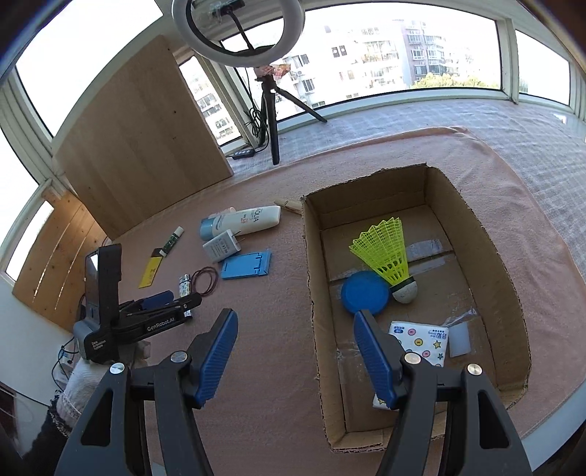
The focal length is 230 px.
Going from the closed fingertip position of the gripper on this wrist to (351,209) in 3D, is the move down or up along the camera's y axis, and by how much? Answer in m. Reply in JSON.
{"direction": "up", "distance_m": 0.092}

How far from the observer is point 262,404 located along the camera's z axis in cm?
20.2

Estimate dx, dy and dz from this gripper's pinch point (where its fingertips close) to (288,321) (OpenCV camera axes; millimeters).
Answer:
(-7, 40, 120)

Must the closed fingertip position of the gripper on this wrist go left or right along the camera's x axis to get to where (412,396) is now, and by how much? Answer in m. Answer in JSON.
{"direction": "right", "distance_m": 0.035}

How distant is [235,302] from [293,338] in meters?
0.10

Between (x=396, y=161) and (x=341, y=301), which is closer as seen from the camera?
(x=341, y=301)

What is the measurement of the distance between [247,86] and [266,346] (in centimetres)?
58.0

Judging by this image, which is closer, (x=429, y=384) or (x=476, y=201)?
(x=429, y=384)

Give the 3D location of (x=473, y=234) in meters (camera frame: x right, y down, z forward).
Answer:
(0.177, -0.019, 0.171)

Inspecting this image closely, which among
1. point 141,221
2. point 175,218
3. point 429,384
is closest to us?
point 429,384

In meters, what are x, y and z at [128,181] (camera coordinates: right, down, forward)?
(-0.461, -0.201, 0.482)

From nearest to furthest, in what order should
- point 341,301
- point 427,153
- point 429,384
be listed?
point 429,384 → point 341,301 → point 427,153

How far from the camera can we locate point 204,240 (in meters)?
0.37

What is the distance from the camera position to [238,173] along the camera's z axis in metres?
0.49

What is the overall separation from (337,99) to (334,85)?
1.61 inches

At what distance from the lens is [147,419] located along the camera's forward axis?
0.724ft

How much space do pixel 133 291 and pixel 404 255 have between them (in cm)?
50.8

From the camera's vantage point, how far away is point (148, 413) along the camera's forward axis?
0.740ft

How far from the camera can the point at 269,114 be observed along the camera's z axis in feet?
1.33

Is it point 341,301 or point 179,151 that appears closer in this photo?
point 341,301

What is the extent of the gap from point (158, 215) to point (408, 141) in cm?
63.6

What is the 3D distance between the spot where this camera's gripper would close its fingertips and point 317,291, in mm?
80

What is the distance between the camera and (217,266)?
0.34 metres

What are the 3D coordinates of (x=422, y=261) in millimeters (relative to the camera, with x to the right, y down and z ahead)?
(144, 9, 225)

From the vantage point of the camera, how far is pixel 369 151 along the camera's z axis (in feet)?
1.23

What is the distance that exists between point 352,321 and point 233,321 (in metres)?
0.15

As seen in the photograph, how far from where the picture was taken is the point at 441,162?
0.30 meters
